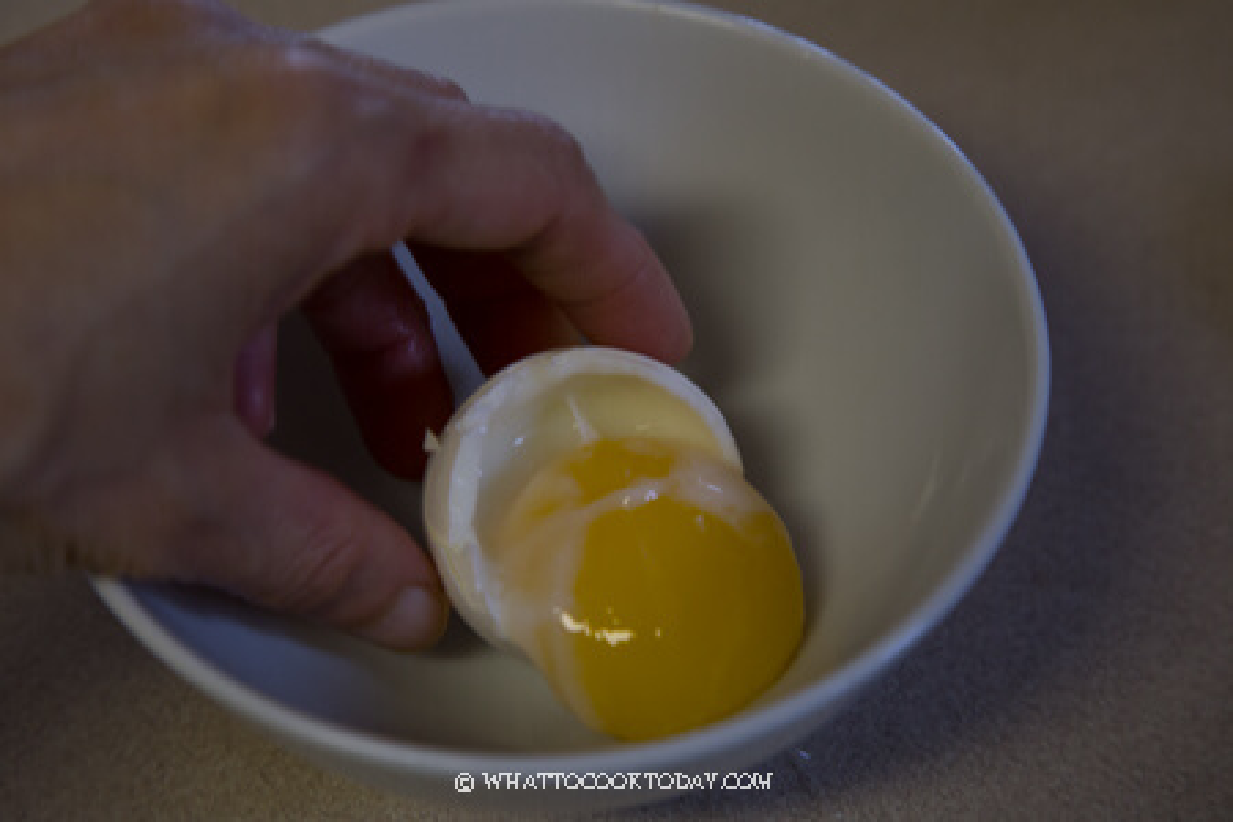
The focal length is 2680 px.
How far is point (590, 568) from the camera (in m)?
0.37
